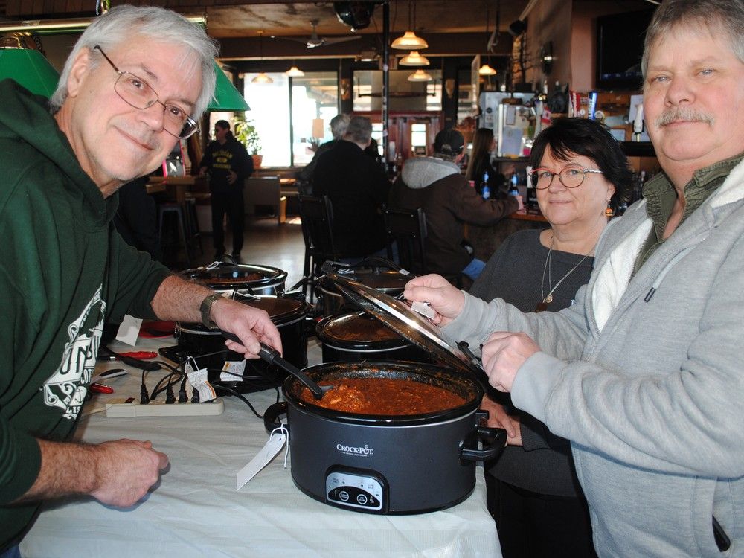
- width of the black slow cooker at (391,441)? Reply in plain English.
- Just about 0.33 metres.
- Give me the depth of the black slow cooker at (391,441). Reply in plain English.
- Somewhere near 1.61 metres.
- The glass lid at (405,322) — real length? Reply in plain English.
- Approximately 0.33 metres.
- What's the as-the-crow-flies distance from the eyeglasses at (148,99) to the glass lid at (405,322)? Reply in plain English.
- approx 0.58 metres
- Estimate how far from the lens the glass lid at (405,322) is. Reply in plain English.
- About 1.75 metres from the camera.
